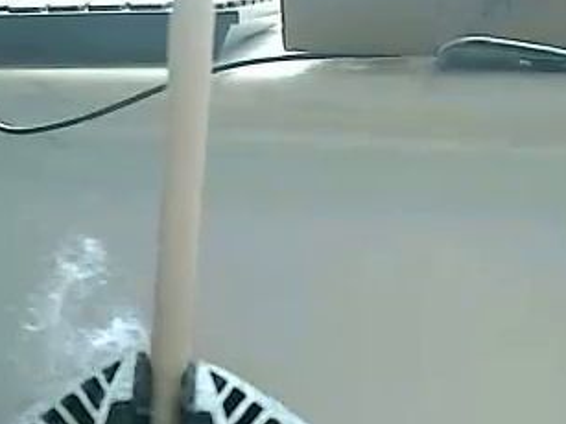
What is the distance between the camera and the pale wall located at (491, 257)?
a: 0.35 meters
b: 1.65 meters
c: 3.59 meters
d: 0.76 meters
a
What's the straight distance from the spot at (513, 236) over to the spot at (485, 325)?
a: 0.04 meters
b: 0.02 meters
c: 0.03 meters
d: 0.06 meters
a
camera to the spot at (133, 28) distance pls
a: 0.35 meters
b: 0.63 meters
a
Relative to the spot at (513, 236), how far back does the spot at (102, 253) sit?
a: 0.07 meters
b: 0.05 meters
a
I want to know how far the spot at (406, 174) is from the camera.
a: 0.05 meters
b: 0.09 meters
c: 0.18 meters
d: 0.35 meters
d
